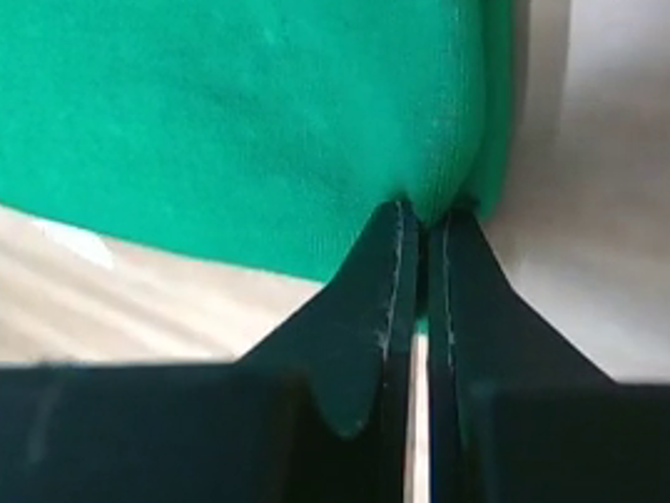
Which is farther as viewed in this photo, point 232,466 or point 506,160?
point 506,160

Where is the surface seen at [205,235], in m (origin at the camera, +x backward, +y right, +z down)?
(-0.193, -0.024, -0.004)

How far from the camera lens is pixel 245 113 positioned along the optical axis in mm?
169

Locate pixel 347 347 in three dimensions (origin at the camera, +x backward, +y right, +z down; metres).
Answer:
(-0.093, 0.001, 0.009)

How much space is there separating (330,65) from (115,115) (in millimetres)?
61

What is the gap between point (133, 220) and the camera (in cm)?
20.8

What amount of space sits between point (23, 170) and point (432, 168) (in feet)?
0.388

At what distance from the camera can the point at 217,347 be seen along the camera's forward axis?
0.220m

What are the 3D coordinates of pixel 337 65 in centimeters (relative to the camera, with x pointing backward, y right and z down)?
(-15.1, 0.0, -2.9)

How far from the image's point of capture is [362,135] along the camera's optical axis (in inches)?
6.04

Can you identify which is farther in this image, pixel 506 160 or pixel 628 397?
pixel 506 160

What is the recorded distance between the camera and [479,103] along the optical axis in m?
0.137

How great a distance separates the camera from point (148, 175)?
0.196 m

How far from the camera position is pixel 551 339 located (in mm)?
94

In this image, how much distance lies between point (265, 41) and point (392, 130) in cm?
2.8

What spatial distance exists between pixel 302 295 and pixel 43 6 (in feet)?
0.251

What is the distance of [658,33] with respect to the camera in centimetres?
11.8

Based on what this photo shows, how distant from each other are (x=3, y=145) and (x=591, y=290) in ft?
0.472

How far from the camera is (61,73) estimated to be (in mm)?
201
